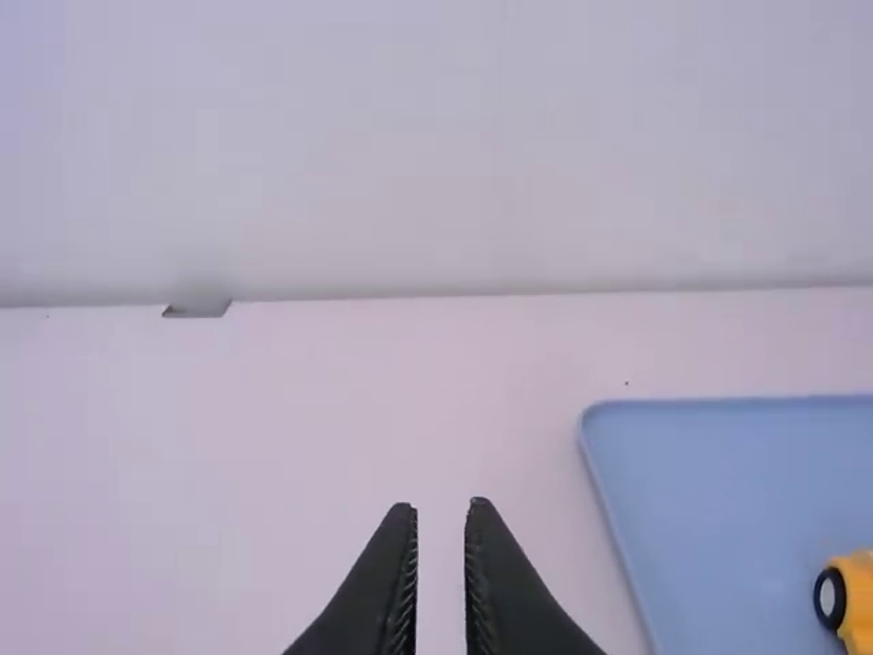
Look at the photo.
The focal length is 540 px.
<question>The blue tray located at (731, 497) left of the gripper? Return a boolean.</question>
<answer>false</answer>
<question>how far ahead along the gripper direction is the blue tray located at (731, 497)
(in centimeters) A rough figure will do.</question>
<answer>The blue tray located at (731, 497): 19 centimeters.</answer>
